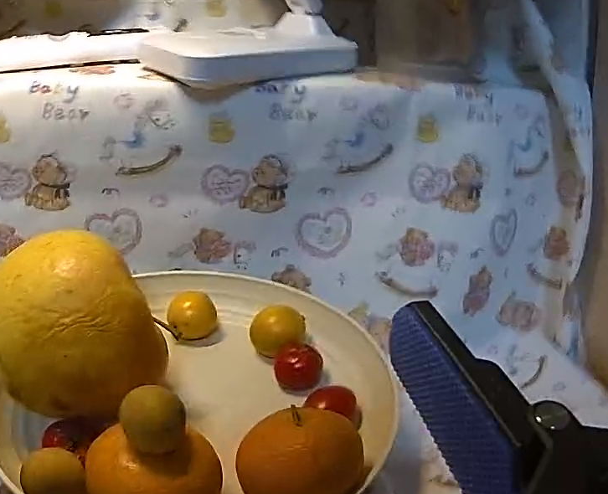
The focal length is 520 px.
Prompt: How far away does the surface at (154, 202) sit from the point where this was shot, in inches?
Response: 11.7

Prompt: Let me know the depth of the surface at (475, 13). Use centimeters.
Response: 30.2

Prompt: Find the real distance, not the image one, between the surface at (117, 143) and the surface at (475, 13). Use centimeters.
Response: 24.4

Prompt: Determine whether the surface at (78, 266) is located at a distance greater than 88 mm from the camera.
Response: Yep.

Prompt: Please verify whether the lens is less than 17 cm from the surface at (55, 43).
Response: Nope.

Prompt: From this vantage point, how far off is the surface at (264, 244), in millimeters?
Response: 324

